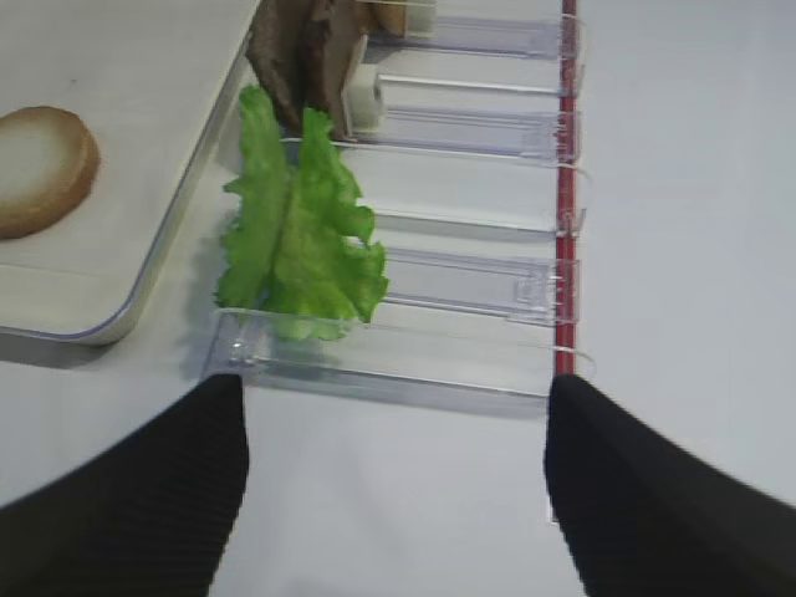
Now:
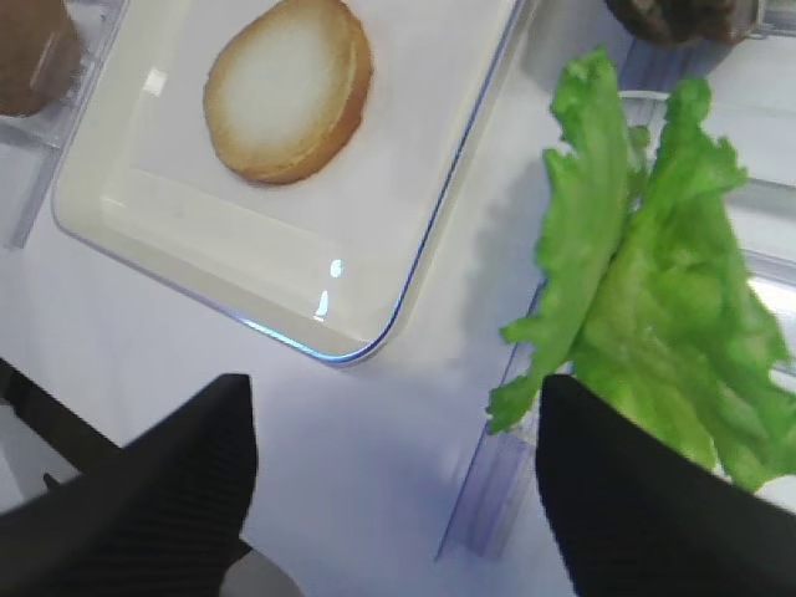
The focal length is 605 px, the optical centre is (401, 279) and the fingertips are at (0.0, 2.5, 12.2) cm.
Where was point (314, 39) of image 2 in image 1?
[48, 134]
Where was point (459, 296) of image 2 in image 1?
[184, 298]
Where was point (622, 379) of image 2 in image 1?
[300, 299]
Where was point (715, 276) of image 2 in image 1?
[329, 174]
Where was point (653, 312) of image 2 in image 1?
[307, 219]
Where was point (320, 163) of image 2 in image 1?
[52, 220]
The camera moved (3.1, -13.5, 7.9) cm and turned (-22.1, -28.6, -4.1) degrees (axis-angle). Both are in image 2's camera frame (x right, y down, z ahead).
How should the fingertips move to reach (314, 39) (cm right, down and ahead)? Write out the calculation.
Same point in image 1: (48, 134)
Lens distortion: small
Corrected for the turn = (48, 134) rotated by (22.1, 28.6, 4.1) degrees = (377, -127)
Disparity in y = -127 - 39 = -166 px
Pixels from centre = -127 - 279 = -406 px
Depth = (focal length * move down - pixels from centre * move ahead) / disparity = (605 * (-13.5) - (-406) * 7.9) / (-166) = (-8167.5 - (-3207.4)) / (-166) = -4960.1 / (-166) = 29.9 cm
Right of the camera = (x - centre x) * depth / focal length = (314 - 401) * 29.9 / 605 = -4.3 cm
Down from the camera = (y - centre y) * depth / focal length = (39 - 279) * 29.9 / 605 = -11.9 cm
From the fingertips = (right, down, depth) - fingertips = (-4.3, -11.9, 29.9) - (0.0, 2.5, 12.2) = (-4.3, -14.4, 17.7) cm
If I closed now, would that point be between the fingertips? no
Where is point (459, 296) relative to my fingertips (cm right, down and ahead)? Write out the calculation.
Same point in image 1: (184, 298)
Lens distortion: small
Corrected for the turn = (184, 298) rotated by (22.1, 28.6, 4.1) degrees = (503, 50)
Disparity in y = 50 - 296 = -246 px
Pixels from centre = 50 - 279 = -229 px
Depth = (focal length * move down - pixels from centre * move ahead) / disparity = (605 * (-13.5) - (-229) * 7.9) / (-246) = (-8167.5 - (-1809.1)) / (-246) = -6358.4 / (-246) = 25.8 cm
Right of the camera = (x - centre x) * depth / focal length = (459 - 401) * 25.8 / 605 = 2.5 cm
Down from the camera = (y - centre y) * depth / focal length = (296 - 279) * 25.8 / 605 = 0.7 cm
From the fingertips = (right, down, depth) - fingertips = (2.5, 0.7, 25.8) - (0.0, 2.5, 12.2) = (2.5, -1.8, 13.6) cm
If I closed now, would that point be between the fingertips? no
